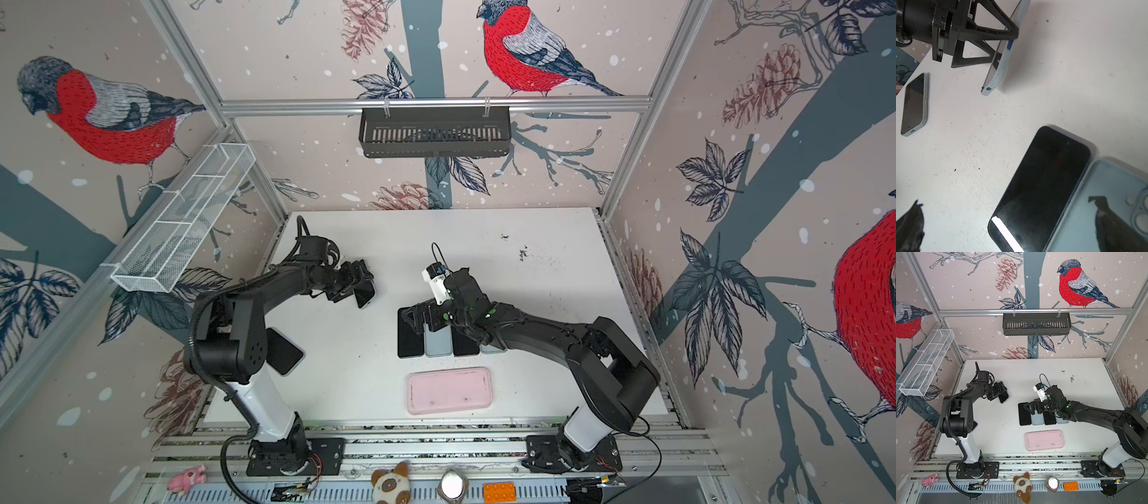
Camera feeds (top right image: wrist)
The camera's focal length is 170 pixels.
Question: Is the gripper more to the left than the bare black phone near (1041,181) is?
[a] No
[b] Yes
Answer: b

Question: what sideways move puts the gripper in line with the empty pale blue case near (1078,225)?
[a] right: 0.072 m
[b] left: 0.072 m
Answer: a

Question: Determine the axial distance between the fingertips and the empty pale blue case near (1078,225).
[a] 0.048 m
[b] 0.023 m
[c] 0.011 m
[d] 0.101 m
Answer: a

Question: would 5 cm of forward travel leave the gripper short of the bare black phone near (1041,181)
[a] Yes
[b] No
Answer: a

